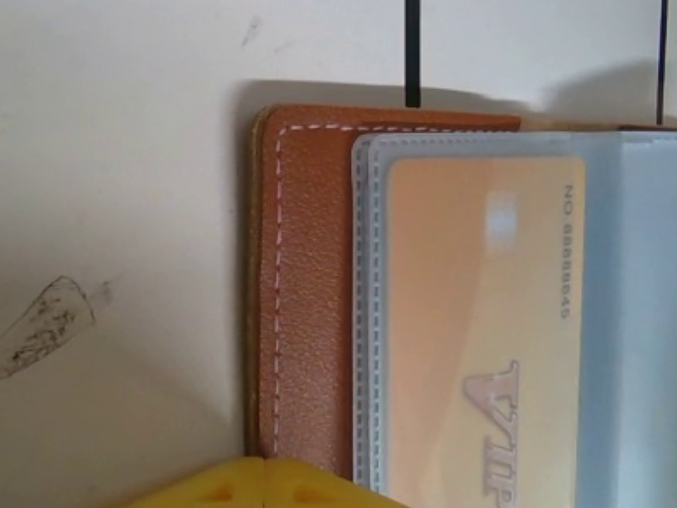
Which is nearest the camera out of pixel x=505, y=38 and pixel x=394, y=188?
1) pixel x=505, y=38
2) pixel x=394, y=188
2
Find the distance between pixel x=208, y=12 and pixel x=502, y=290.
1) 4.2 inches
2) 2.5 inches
2
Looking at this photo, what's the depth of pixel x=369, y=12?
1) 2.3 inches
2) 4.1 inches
2
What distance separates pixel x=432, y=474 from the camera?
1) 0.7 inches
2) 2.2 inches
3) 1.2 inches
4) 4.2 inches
4
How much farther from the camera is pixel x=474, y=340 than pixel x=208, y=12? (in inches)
1.0 inches.
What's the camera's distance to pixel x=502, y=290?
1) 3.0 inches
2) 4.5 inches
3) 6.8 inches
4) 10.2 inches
2
